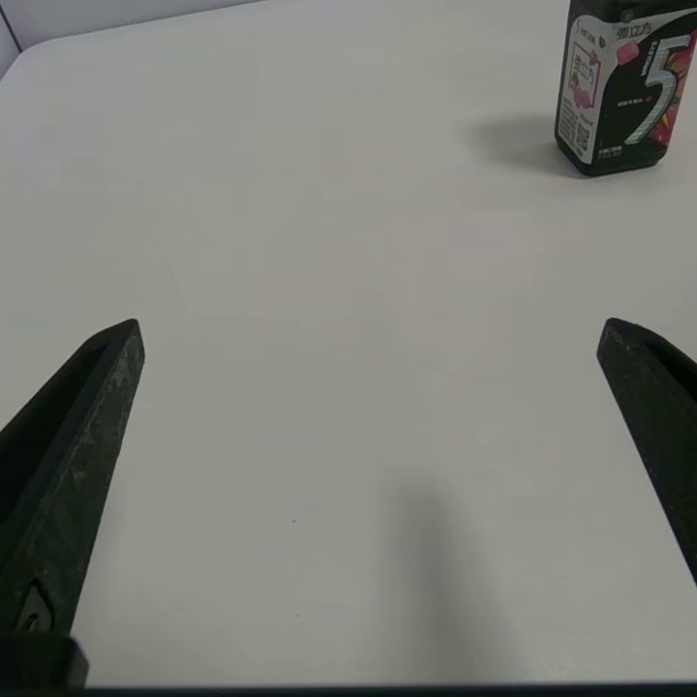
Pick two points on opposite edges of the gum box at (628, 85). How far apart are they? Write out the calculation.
Actual size ~ 5.1 cm
Endpoints: (561, 77), (682, 92)
Apparent size = sqrt((682 - 561)**2 + (92 - 77)**2) = 122 px
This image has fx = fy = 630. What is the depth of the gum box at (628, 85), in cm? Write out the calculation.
Depth = focal length * actual size / apparent size = 630 * 5.1 / 122 = 26.3 cm
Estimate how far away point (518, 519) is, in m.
0.181
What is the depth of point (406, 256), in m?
0.274
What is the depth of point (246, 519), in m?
0.195
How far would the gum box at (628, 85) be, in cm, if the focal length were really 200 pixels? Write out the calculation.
Depth = focal length * actual size / apparent size = 200 * 5.1 / 122 = 8.4 cm
